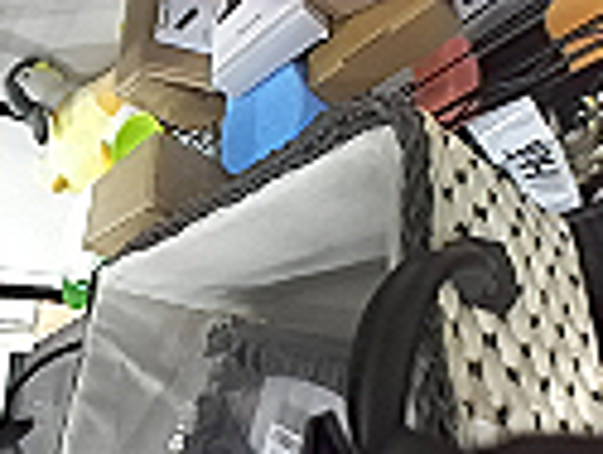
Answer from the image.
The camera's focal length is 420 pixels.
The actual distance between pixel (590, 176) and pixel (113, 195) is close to 56.9 centimetres.
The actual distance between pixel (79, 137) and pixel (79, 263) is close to 21.3 centimetres.
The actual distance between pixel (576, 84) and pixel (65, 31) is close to 73.9 centimetres.
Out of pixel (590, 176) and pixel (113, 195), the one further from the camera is pixel (590, 176).
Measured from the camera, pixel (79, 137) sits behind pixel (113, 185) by 22.2 centimetres.
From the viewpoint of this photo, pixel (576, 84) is 41.4 centimetres away.
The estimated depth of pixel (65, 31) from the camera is 68.8 centimetres.
